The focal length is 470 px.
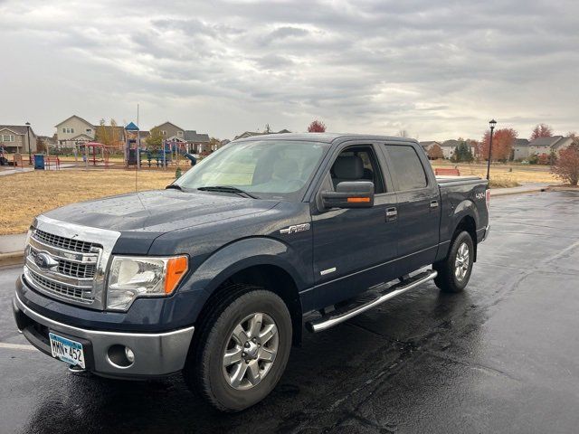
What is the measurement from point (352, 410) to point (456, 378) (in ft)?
3.55

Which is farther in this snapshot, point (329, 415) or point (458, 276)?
point (458, 276)

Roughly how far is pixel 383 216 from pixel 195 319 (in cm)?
223

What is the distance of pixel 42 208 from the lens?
13.0m

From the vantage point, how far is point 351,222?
4055 millimetres

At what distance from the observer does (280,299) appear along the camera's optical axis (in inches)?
134

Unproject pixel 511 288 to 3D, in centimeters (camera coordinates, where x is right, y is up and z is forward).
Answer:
(312, -101, 665)

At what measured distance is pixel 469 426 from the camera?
3.19 metres

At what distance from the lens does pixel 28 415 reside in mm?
3223

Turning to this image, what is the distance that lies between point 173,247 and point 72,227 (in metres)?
0.76

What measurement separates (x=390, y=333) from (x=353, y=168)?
1745 millimetres

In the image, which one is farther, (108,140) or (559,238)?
(108,140)

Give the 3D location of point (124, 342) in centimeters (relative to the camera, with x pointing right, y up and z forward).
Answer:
(-96, -73, 274)

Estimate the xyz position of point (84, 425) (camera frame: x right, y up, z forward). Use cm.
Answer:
(-135, -137, 311)

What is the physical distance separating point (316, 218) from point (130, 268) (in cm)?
151

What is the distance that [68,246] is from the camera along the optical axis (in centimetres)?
302

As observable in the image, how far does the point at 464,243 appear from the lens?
6246 mm

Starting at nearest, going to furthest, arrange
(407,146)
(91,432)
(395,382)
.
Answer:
(91,432) < (395,382) < (407,146)

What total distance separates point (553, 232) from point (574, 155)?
74.0 feet

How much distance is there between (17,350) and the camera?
430 cm

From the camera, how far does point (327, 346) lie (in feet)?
14.8

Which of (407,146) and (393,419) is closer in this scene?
(393,419)

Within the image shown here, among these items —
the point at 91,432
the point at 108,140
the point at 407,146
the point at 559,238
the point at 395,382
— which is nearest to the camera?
the point at 91,432
